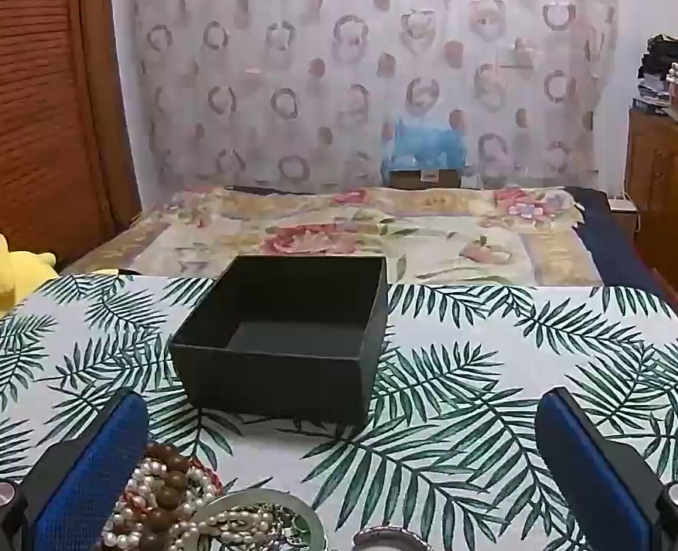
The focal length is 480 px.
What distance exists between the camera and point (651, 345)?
320 mm

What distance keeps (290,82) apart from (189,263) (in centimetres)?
123.2

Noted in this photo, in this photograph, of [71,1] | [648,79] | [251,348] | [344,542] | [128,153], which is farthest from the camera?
[128,153]

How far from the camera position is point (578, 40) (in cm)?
172.2

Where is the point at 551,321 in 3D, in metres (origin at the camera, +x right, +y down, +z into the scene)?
(0.177, 0.040, 0.370)

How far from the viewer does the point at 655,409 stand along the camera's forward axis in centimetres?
26.4

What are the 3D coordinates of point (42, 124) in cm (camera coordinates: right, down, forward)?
(-82.4, -41.1, 108.7)

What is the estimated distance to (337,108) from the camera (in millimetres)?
2099

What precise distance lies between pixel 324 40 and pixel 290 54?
0.558ft

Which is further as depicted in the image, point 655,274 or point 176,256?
point 655,274

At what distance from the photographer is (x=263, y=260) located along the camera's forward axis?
39.3 cm

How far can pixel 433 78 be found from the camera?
6.509 ft

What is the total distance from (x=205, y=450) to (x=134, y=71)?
2396mm

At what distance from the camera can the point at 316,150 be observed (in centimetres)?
219.8

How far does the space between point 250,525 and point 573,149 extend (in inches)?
85.55

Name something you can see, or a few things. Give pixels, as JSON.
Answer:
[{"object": "pale green bangle", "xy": [257, 545]}]

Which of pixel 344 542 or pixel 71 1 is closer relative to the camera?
pixel 344 542

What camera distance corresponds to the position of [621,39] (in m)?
1.695
